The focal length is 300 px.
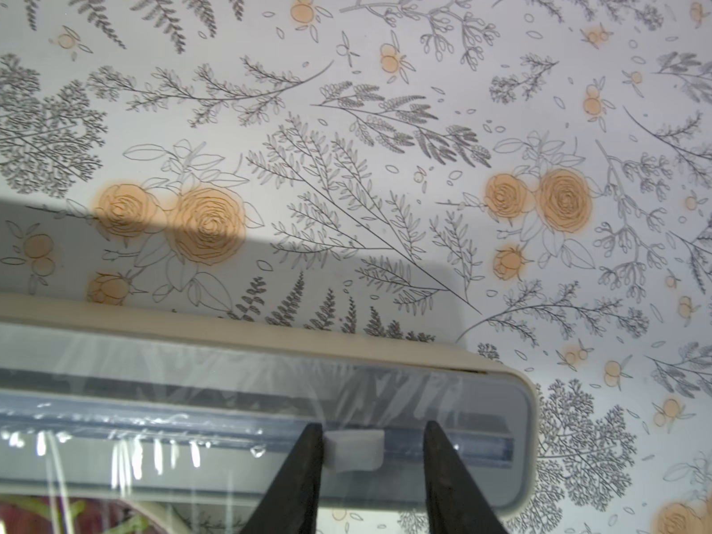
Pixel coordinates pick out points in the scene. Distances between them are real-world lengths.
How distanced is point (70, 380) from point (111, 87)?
0.15 meters

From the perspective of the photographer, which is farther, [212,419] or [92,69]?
[92,69]

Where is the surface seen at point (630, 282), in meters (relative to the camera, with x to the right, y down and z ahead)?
(0.185, 0.010, 0.192)

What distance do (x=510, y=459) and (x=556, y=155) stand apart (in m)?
0.18

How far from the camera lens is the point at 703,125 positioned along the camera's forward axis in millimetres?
209

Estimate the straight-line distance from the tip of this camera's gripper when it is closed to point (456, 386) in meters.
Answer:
0.04

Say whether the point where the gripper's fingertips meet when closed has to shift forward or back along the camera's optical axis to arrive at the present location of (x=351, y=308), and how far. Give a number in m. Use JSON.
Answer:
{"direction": "forward", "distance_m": 0.078}

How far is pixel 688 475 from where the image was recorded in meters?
0.18

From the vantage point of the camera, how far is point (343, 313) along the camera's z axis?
0.17 m

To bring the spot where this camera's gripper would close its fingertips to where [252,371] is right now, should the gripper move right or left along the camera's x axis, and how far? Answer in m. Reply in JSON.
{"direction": "left", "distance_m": 0.040}

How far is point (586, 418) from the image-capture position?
18.1 centimetres

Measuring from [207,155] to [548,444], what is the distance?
0.842 feet

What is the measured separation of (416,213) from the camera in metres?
0.18

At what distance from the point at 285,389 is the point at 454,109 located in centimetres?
18.1

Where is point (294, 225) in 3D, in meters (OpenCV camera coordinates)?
(-0.034, -0.022, 0.173)

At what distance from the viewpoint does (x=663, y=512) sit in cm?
18.0

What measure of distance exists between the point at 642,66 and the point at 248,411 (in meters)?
0.32

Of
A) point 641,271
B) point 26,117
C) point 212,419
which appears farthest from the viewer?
point 641,271

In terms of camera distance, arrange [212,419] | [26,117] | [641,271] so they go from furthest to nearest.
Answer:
1. [641,271]
2. [26,117]
3. [212,419]

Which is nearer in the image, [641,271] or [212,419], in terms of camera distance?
[212,419]

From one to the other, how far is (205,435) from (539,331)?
0.607ft

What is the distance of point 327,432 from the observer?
0.340 feet

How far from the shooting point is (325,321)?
0.17 metres

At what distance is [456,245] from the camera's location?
0.18 meters

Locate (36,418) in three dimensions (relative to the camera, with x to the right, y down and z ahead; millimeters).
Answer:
(-101, 45, 99)

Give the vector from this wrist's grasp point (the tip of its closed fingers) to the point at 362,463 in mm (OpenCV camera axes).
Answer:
(-3, 12, 8)

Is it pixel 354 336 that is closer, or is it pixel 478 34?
pixel 354 336
